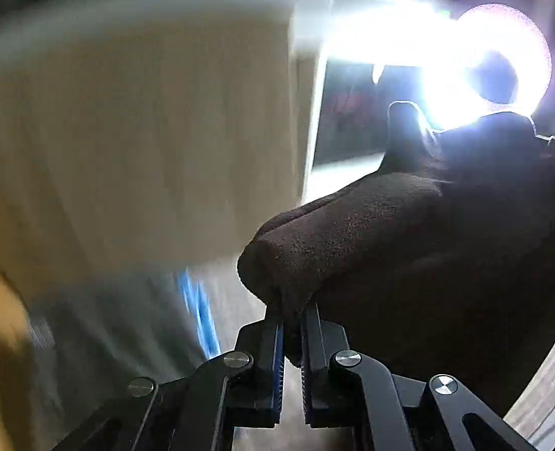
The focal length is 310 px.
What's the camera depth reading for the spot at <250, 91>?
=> Estimated at 41.9 cm.
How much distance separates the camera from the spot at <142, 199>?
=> The depth is 45.6 cm.
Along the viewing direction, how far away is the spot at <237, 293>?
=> Approximately 49.4 cm.
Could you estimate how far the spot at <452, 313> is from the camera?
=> About 11.9 cm.
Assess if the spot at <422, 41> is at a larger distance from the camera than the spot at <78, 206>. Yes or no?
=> Yes
